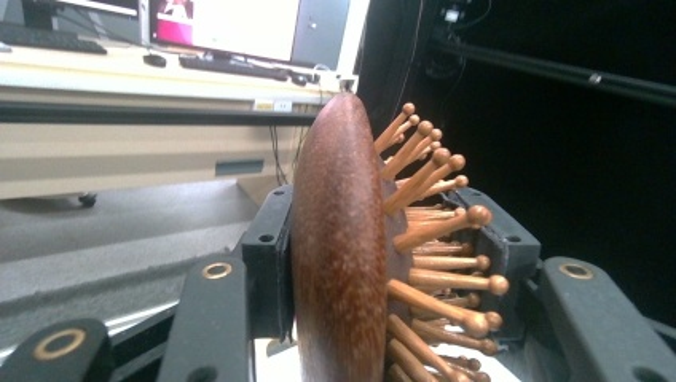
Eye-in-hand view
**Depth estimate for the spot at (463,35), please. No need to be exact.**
approx. 1.3 m

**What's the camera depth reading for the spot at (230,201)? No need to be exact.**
approx. 1.9 m

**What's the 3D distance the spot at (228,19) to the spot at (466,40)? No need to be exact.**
approx. 1.0 m

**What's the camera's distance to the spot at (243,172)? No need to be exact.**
approx. 1.5 m

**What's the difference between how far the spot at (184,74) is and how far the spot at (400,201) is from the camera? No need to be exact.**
approx. 1.1 m

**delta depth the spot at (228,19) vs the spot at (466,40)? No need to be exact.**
approx. 0.2 m

